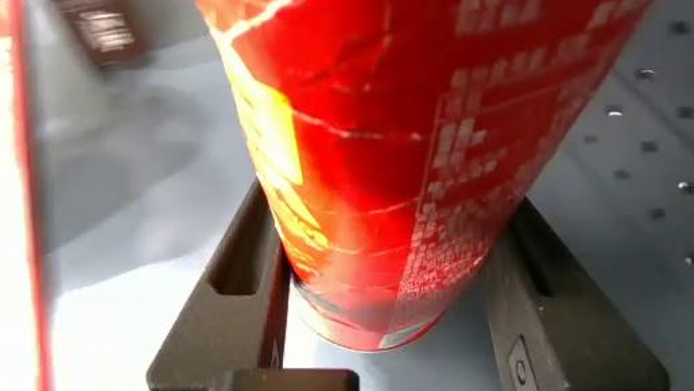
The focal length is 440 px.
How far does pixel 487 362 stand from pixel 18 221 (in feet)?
0.87

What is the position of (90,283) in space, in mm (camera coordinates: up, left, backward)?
(-47, 135, -236)

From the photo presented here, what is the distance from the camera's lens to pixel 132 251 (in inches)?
9.69

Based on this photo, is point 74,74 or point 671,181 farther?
point 74,74

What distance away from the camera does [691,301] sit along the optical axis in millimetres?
218

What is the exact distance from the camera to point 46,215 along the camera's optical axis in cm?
25.5

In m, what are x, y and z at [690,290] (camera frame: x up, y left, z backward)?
(-0.047, -0.171, -0.218)

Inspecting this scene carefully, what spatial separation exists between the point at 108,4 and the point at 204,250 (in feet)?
0.54

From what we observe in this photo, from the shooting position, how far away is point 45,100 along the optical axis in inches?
11.68

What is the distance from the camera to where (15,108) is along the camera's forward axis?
288 millimetres

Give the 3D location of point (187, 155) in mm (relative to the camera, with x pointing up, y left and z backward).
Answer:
(25, 100, -279)

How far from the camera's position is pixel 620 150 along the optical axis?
0.23 metres

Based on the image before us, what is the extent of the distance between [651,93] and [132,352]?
0.913ft

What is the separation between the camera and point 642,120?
21.3cm

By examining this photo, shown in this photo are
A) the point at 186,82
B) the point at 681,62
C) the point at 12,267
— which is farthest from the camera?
the point at 186,82

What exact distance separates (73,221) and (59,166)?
0.04 metres

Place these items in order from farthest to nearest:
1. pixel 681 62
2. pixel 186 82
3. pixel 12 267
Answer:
pixel 186 82
pixel 12 267
pixel 681 62

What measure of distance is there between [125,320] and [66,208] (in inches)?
3.21

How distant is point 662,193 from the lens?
0.711 ft

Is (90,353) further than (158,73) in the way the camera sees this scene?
No

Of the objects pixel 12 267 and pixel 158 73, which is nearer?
pixel 12 267

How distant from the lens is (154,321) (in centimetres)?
22.8

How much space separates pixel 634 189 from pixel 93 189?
1.003 ft
